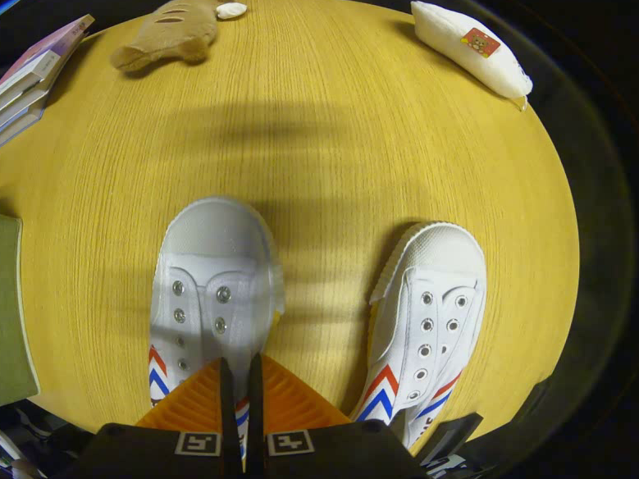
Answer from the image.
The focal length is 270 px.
What's the camera's distance to the wood-grain bench at pixel (319, 114)? Report lengths in centimetres. A rough figure will do. Leave out the unit.
Answer: 22
Let me know whether the point at (185, 144) is farther from the camera than 10 cm. Write 1 for yes and 0 for no.
Answer: 1
Based on this photo, what's the distance between the point at (383, 125) and the point at (185, 144)? Report lengths in centimetres. A rough figure will do. Leave out the unit.
Answer: 18
Depth of the point at (202, 56) from the viewer? Report lengths in centimetres. A rough figure will do. Leave out the unit.
Answer: 22
